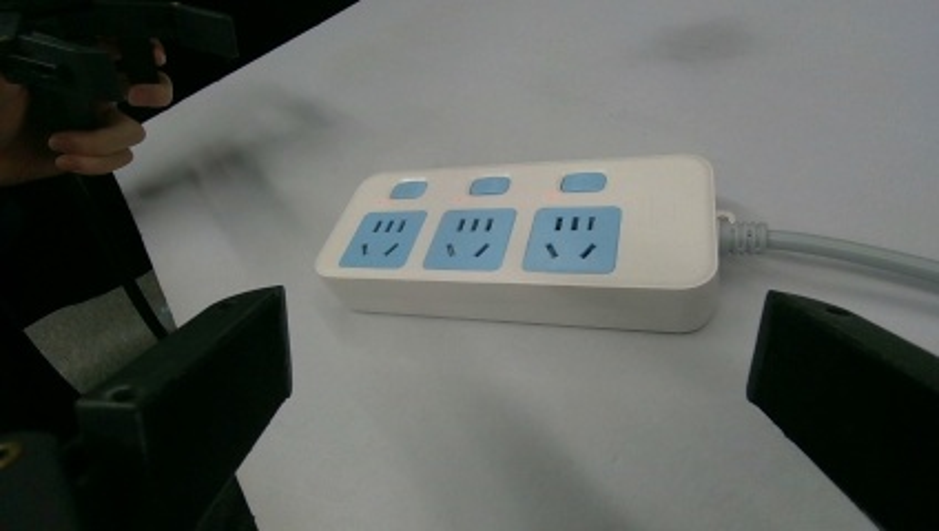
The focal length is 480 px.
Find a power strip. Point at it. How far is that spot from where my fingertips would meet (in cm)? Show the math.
Where the fingertips would meet: pixel (506, 293), depth ≈ 11.2 cm
Power strip: pixel (572, 242), depth ≈ 18.2 cm
Ahead = object depth - fingertip depth = 18.2 - 11.2 = 7.0 cm
Right of the fingertips ≈ 3.0 cm
Down from the fingertips ≈ -1.5 cm
Straight-line distance = √(ahead² + right² + down²) = √(7.0² + 3.0² + (-1.5)²) = 7.8 cm
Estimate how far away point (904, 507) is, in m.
0.063
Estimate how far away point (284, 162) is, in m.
0.356
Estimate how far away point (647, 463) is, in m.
0.152
